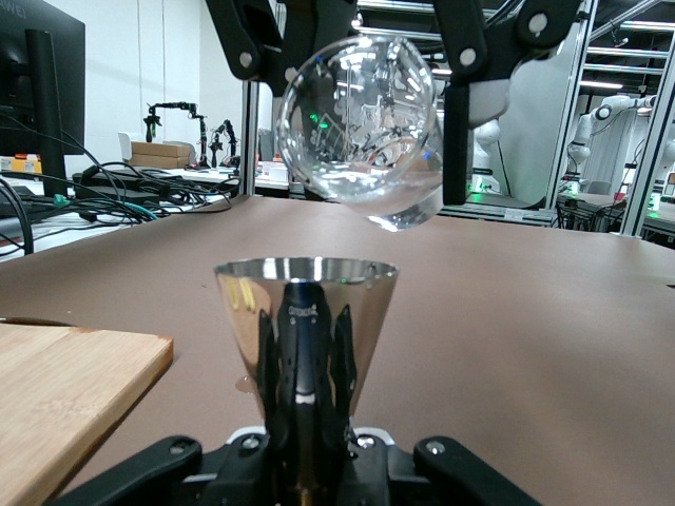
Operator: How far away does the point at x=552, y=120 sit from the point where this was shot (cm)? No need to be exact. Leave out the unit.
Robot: 189
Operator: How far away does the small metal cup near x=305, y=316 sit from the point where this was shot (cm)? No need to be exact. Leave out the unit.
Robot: 10
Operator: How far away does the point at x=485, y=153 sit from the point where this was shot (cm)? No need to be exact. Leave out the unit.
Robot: 236
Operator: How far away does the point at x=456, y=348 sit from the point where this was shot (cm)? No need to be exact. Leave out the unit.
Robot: 37
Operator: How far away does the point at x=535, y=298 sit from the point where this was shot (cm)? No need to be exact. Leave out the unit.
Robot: 54
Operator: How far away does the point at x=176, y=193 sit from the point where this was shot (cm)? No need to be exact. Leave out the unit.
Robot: 108
